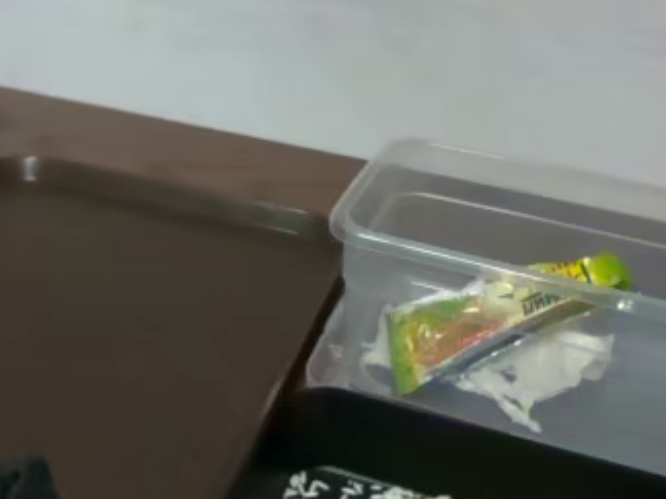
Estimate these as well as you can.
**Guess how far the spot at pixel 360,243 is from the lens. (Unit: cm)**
about 30 centimetres

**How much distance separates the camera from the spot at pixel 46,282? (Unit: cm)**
about 41 centimetres

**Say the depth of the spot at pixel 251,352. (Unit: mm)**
about 371 millimetres

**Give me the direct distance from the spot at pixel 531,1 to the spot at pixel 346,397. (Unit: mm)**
about 377 millimetres

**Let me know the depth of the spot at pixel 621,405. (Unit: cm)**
about 33 centimetres

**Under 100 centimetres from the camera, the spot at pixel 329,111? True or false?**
true

